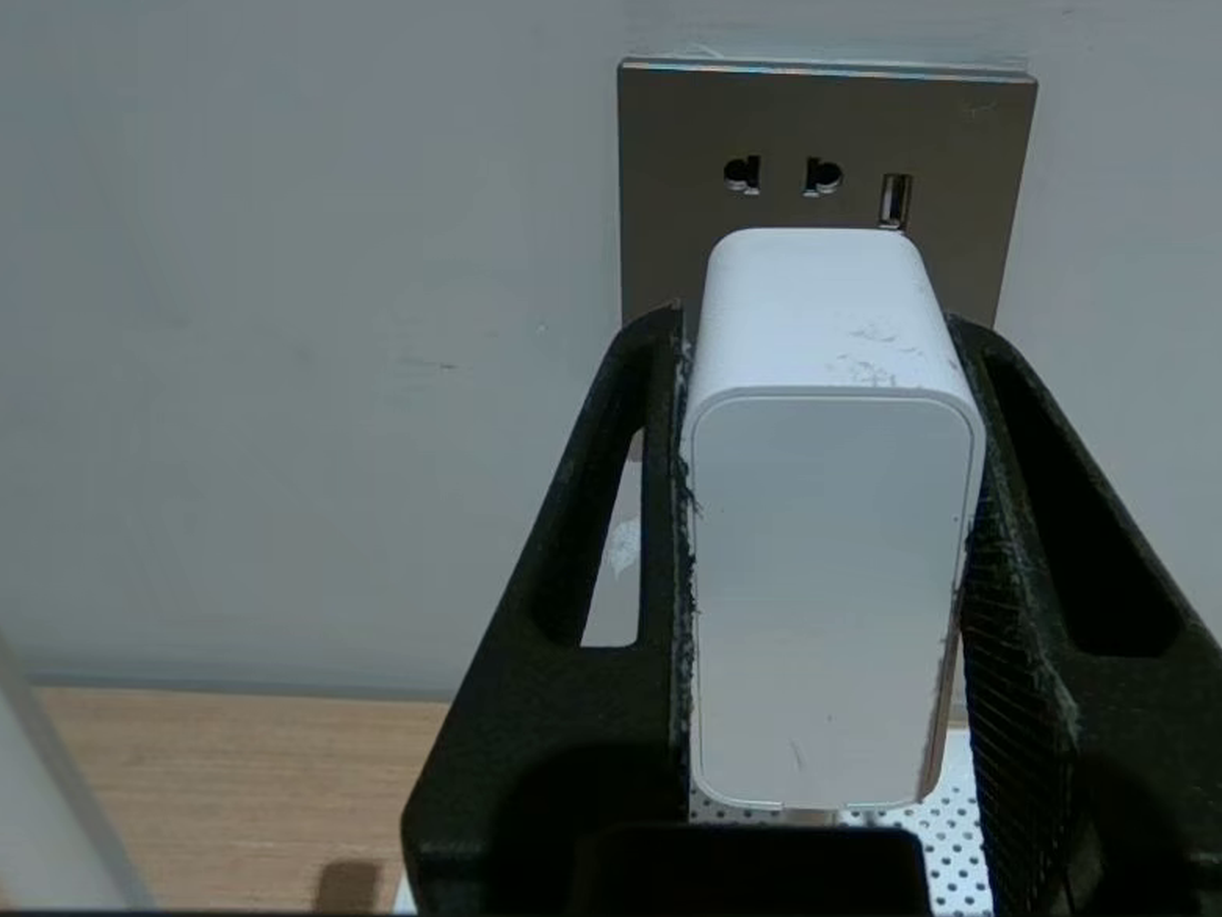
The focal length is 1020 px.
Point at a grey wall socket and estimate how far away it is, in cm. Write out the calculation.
Position in the image: (827, 146)
Endpoints: (617, 186), (1018, 193)
Apparent span = sqrt((1018 - 617)^2 + (193 - 186)^2) = 401 px
True span ≈ 8.1 cm
Depth = focal length * true span / apparent span = 1020 * 8.1 / 401 = 20.6 cm
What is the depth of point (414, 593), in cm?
25.9
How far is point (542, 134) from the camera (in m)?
0.205
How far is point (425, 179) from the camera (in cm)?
20.9
